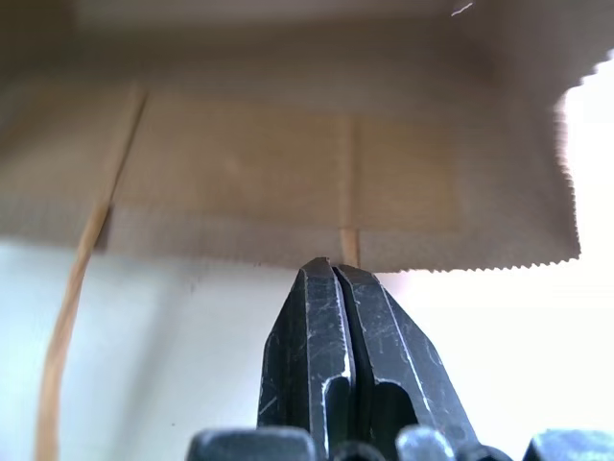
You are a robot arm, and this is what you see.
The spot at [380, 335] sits 2.5 inches from the camera.
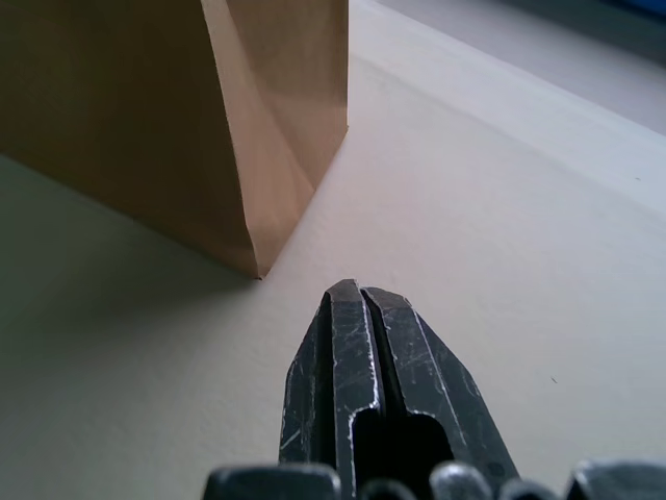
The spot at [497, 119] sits 9.1 inches from the camera.
